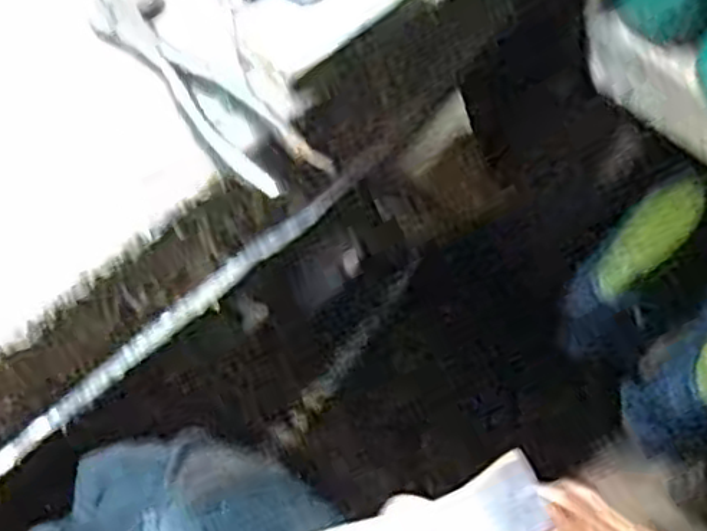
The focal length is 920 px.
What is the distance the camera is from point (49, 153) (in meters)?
0.51

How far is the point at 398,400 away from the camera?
108.6cm

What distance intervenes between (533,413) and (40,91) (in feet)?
2.32

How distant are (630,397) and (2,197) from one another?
58.4 centimetres

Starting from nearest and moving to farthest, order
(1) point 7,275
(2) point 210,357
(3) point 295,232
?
(1) point 7,275, (3) point 295,232, (2) point 210,357

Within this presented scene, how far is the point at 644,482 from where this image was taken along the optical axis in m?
1.03

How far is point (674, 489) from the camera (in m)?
1.02

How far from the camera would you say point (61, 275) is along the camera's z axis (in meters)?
0.47

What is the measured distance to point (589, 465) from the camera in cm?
104.4

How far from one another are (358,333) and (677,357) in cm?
36.4

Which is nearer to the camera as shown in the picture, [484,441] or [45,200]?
[45,200]

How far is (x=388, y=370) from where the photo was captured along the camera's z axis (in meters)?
1.09

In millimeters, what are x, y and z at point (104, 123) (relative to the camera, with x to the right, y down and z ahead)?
(-141, -81, 513)

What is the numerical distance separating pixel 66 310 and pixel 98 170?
0.09 meters

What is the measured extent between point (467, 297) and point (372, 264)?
0.11 m

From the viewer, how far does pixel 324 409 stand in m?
1.04

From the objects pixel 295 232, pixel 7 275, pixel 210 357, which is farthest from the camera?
pixel 210 357

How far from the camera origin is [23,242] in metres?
0.48

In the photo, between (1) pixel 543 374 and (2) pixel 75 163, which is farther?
(1) pixel 543 374

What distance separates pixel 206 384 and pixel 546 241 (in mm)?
398

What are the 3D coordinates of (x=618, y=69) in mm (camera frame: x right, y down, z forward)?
(183, -138, 727)

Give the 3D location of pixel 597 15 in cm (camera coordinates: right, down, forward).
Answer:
(16.5, -17.4, 71.3)

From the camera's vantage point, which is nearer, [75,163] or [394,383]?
[75,163]
